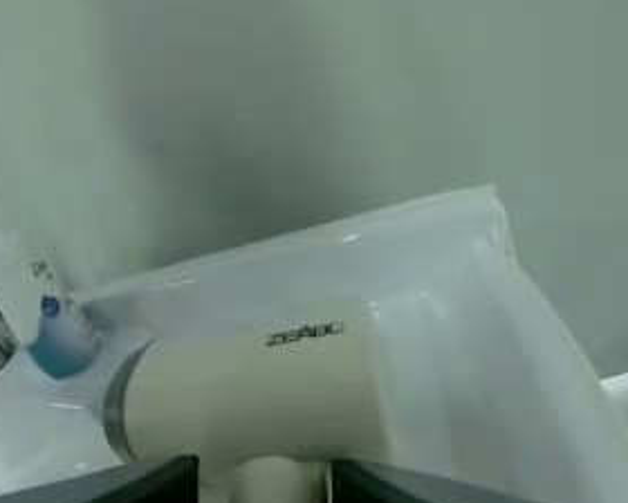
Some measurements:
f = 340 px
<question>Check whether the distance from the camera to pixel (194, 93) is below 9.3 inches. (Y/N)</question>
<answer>N</answer>
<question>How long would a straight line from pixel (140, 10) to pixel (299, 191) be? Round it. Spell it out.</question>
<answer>ten inches</answer>
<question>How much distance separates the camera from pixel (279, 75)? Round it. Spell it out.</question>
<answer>twelve inches</answer>
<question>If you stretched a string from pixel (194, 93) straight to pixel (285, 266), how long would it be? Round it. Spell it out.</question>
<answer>eight inches</answer>
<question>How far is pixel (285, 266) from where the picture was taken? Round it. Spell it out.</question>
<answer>ten inches</answer>
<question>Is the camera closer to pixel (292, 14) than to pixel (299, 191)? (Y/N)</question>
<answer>Y</answer>
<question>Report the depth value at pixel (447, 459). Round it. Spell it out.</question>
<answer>six inches</answer>
